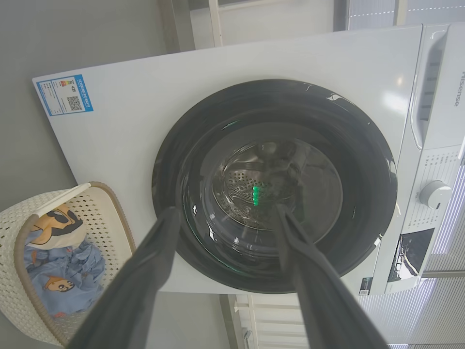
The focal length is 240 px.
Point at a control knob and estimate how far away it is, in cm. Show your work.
Pixel: (435, 193)
Opposite edges: (429, 207), (442, 181)
Span in pixels = √((442 − 429)² + (207 − 181)²) = 29 px
True span ≈ 5.6 cm
Depth = focal length × true span / span in pixels = 240 × 5.6 / 29 = 46.3 cm
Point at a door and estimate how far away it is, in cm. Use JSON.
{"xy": [358, 145], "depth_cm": 41.7}
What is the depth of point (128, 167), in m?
0.516
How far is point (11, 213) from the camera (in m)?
0.367
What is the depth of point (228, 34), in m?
1.235
